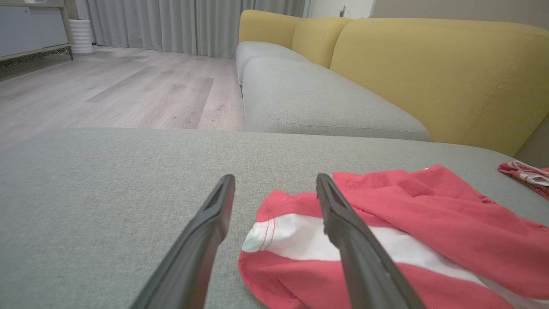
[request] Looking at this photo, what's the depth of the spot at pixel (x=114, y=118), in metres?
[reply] Roughly 1.133 m.
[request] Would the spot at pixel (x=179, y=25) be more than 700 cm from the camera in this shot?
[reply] No
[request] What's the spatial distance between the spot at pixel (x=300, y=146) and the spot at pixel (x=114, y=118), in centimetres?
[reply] 122.9 cm or so.
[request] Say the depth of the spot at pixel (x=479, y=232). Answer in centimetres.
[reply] That's 14.8 cm.
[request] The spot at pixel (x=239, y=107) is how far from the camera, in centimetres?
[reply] 152.9 cm, roughly.
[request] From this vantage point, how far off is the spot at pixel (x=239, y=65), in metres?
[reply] Roughly 1.830 m from the viewpoint.
